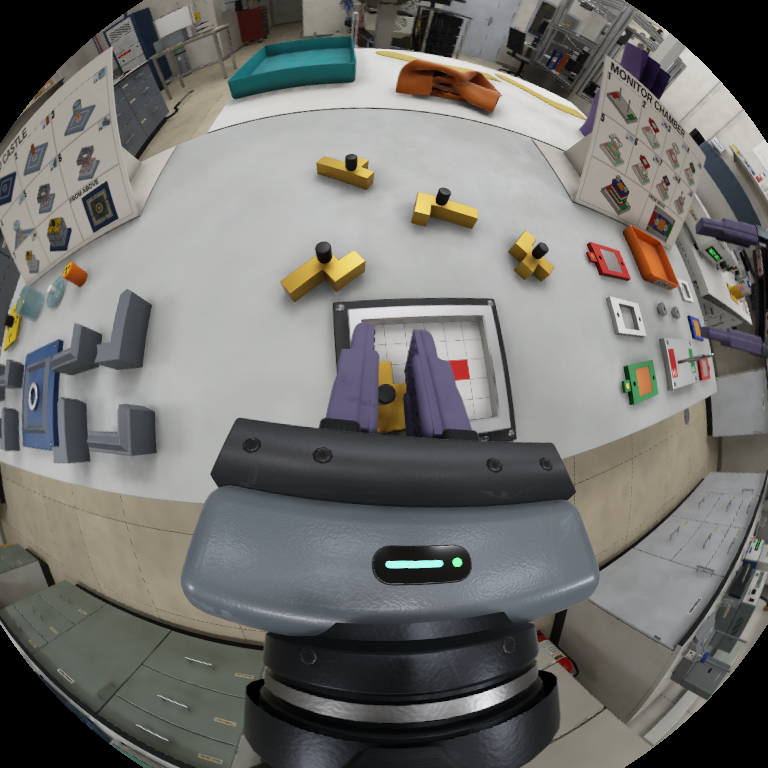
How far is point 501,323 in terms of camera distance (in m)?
0.256

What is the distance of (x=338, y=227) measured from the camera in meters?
0.253

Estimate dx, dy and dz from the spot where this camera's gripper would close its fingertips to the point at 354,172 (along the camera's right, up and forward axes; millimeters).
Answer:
(-37, 221, 93)

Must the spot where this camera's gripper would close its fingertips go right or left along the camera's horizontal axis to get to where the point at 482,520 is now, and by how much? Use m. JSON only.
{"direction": "right", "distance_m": 0.018}

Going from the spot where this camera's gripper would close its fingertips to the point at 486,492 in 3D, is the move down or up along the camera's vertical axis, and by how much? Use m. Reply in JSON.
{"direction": "down", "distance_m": 0.046}

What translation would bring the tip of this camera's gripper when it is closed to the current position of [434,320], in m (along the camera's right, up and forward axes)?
(0.041, 0.036, 0.083)

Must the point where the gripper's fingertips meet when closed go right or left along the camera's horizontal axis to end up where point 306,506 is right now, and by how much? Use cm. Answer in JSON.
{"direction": "left", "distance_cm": 1.9}

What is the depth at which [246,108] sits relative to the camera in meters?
0.282

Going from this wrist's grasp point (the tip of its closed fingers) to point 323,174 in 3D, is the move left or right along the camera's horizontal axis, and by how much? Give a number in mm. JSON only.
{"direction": "left", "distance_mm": 78}

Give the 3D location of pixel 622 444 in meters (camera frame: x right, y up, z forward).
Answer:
(1.479, -0.375, 1.208)

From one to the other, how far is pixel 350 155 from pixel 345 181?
1.44 inches

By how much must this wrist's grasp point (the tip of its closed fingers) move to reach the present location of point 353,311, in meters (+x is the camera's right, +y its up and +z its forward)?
(-0.029, 0.040, 0.068)

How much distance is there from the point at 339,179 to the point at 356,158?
40 millimetres

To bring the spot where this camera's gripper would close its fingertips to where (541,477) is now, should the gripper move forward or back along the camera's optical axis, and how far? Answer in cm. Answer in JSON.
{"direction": "back", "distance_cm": 9.0}

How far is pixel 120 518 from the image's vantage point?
33.66 inches

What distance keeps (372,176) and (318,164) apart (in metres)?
0.069

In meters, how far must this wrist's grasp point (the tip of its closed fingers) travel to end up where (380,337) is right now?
0.082

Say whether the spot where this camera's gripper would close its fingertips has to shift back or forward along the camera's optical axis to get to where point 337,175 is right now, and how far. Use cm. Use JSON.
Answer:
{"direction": "forward", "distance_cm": 10.3}

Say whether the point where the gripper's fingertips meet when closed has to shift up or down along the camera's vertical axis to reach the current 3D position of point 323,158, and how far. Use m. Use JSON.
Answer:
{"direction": "up", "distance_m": 0.252}

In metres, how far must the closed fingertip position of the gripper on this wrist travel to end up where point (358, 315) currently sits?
0.081
